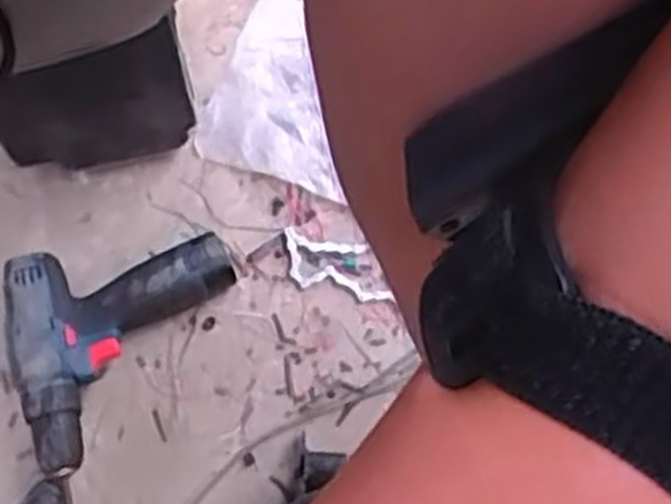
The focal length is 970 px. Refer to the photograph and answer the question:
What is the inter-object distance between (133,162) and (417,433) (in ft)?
2.38

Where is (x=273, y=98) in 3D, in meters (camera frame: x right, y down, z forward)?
(-0.055, -0.137, 0.875)

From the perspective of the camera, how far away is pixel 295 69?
2.902ft

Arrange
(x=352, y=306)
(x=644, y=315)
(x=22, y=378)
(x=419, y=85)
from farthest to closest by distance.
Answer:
1. (x=352, y=306)
2. (x=22, y=378)
3. (x=419, y=85)
4. (x=644, y=315)

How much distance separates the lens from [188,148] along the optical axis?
0.87m

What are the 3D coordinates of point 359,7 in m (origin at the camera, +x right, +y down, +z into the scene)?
(0.006, -0.061, 0.244)

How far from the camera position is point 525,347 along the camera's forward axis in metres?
0.17

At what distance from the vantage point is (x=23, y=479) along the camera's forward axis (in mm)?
774

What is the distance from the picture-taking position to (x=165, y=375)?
80.6cm

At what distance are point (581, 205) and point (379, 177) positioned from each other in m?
0.11

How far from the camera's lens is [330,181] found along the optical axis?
2.811 ft

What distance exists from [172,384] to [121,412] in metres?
0.05

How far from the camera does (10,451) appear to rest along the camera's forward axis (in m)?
0.78

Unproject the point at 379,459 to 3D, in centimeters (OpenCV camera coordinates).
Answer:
(0.8, 3.9, 18.2)

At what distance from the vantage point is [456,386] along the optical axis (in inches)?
7.21

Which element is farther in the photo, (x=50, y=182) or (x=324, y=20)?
(x=50, y=182)

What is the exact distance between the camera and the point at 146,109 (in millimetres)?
777

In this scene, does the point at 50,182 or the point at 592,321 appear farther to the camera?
the point at 50,182

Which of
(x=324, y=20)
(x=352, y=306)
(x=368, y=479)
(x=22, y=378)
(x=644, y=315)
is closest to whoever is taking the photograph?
(x=644, y=315)

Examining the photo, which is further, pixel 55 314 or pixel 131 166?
pixel 131 166

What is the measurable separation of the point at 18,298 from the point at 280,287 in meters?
0.22

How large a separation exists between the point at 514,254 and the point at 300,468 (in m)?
0.63

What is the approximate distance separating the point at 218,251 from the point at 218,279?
0.02 metres
